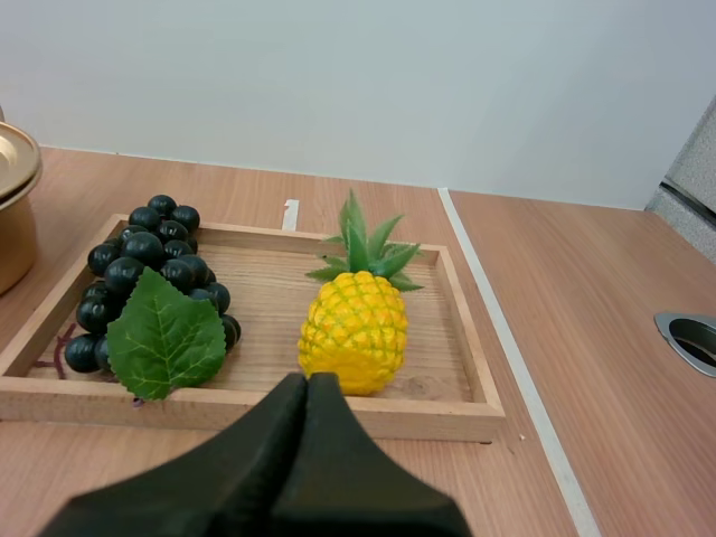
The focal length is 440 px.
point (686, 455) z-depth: 25.6cm
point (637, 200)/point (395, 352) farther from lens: Point (637, 200)
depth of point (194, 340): 21.5cm
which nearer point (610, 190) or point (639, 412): Point (639, 412)
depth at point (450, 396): 25.6cm
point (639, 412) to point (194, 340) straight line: 27.6cm
